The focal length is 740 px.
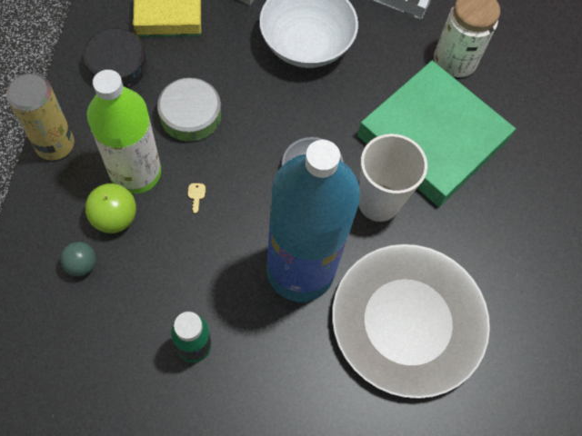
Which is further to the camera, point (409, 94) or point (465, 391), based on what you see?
point (409, 94)

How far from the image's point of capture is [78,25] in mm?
1075

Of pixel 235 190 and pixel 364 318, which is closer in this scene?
pixel 364 318

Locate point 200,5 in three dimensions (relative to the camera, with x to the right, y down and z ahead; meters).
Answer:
(-0.133, -0.312, 1.078)

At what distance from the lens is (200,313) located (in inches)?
35.98

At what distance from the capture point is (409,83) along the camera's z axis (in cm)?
102.0

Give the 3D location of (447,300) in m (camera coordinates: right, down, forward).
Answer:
(0.198, 0.104, 0.932)

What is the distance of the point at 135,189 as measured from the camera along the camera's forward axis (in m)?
0.962

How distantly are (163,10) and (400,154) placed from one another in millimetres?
411

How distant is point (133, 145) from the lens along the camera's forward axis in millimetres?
862

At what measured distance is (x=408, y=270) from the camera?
94.2cm

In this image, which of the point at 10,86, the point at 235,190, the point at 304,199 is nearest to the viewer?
the point at 304,199

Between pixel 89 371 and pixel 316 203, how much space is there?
381 mm

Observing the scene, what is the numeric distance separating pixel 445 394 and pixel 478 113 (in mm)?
380

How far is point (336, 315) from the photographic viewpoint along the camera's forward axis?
901mm

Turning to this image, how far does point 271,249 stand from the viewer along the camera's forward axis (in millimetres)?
833

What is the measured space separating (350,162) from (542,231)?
271 millimetres

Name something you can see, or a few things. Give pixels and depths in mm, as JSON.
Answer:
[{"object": "can", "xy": [40, 115], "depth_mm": 883}, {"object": "bottle", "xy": [124, 133], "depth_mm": 835}]
